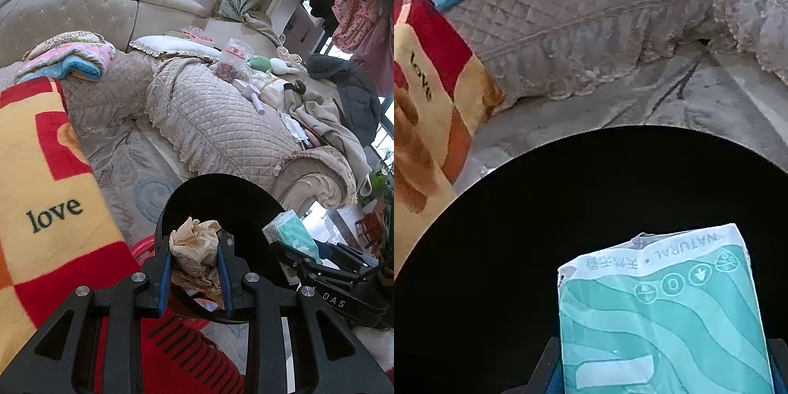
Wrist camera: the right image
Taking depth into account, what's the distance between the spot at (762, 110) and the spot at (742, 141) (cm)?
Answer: 10.7 cm.
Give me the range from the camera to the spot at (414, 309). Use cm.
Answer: 20.2 cm.
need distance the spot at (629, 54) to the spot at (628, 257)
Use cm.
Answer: 104.1 cm.
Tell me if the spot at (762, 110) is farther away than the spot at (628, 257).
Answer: Yes.
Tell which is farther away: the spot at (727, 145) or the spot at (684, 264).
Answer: The spot at (727, 145).
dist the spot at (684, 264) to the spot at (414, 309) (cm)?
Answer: 14.7 cm.
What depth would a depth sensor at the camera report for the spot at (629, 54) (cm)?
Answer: 108.6 cm.
